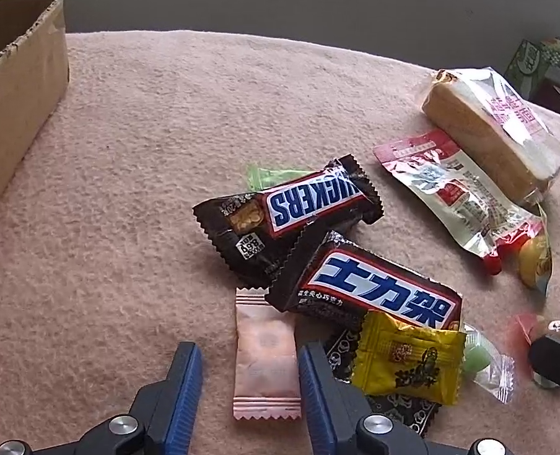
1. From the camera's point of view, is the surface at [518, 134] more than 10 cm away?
Yep.
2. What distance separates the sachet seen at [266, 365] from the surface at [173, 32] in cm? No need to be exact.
27
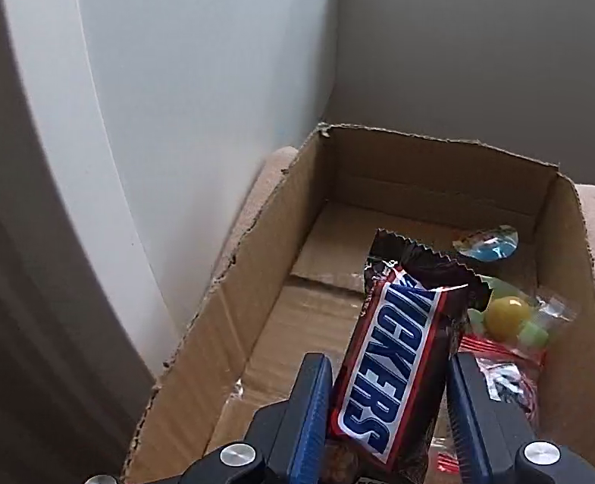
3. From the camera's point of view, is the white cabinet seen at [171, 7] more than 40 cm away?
Nope.
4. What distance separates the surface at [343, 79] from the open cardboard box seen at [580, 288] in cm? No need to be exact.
66
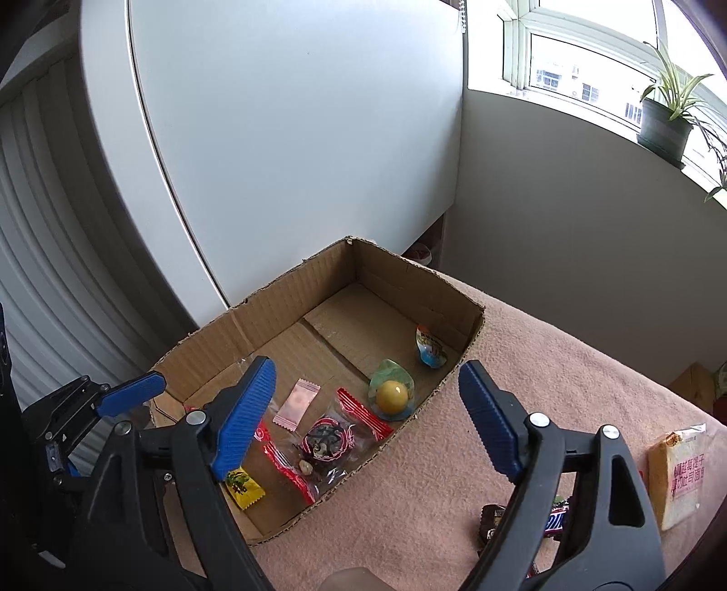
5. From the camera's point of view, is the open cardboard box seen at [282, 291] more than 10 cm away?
Yep.
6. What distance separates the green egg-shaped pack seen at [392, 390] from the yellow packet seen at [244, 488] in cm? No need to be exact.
15
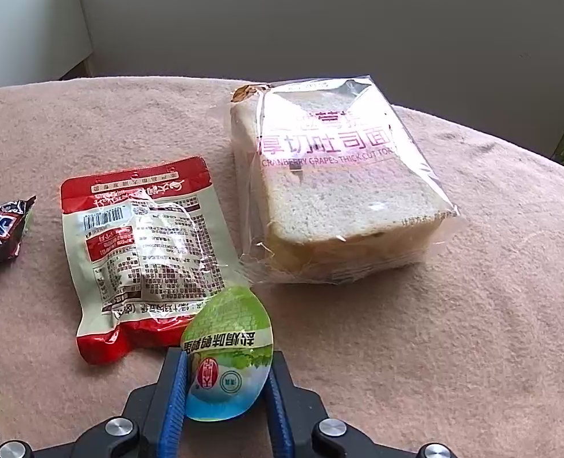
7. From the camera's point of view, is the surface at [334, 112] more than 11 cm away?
Yep.
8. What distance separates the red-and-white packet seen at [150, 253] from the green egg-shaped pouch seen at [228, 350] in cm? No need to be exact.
6
